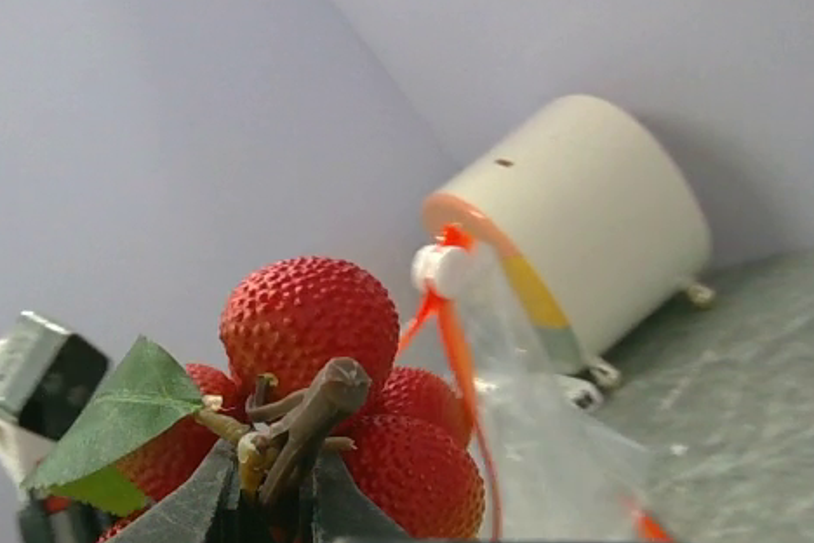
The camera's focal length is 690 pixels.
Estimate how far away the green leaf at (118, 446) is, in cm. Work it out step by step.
True span ≈ 3.6 cm
Edge pixels: (78, 499), (180, 367)
Span in the image = √((180 − 78)² + (499 − 367)²) = 167 px
Distance from the camera = focal length × true span ÷ span in the image = 690 × 3.6 ÷ 167 = 14.9 cm
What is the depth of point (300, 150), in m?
0.827
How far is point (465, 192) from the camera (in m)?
0.642
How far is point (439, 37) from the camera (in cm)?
77.8
